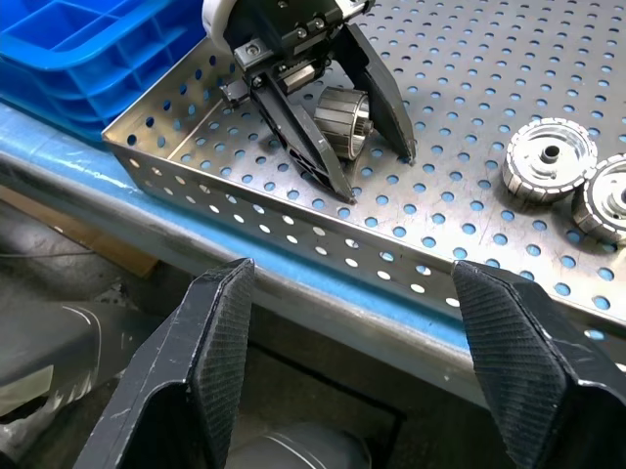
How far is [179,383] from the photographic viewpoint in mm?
60

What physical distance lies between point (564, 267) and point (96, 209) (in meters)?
0.255

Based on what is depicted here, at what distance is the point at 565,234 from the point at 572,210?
0.041 ft

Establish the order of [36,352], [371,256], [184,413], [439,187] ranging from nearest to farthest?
[184,413]
[371,256]
[439,187]
[36,352]

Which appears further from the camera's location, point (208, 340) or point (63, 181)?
point (63, 181)

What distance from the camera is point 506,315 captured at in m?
0.078

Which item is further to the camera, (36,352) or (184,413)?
(36,352)

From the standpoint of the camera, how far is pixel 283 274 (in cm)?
19.1

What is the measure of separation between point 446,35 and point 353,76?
0.109 m

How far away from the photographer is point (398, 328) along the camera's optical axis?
175 mm

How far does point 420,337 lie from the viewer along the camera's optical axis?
0.171 metres

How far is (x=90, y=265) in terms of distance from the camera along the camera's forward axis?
1169 millimetres

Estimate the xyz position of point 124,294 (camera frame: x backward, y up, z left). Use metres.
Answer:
(-1.087, -0.170, 0.512)

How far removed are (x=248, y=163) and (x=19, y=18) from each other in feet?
0.781

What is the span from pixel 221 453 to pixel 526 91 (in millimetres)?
262

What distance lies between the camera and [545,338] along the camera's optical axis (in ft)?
0.218

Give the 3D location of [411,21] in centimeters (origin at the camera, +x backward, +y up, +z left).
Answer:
(-29.3, 16.3, -8.0)

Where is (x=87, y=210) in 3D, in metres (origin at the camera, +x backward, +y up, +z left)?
(-0.245, 0.015, 0.139)

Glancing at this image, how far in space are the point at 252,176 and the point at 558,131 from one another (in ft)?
0.512

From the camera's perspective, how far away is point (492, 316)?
8.3 cm

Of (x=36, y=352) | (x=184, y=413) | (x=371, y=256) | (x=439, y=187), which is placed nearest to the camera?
(x=184, y=413)

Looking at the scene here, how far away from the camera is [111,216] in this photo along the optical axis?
0.231 m
